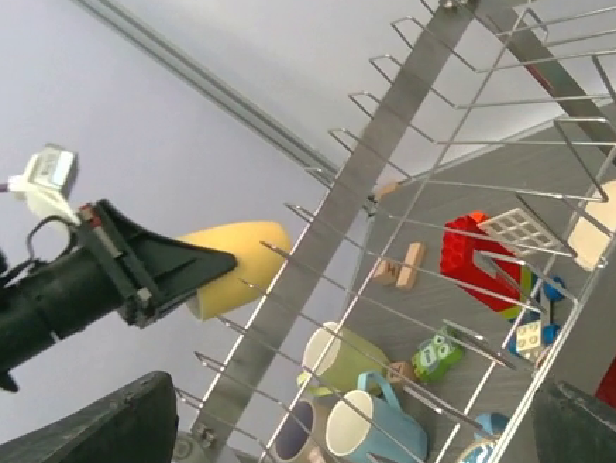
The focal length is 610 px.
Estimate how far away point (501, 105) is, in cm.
89.9
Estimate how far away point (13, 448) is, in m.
0.10
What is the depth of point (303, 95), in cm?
100.0
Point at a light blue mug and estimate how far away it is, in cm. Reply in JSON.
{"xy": [361, 443], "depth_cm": 68.9}
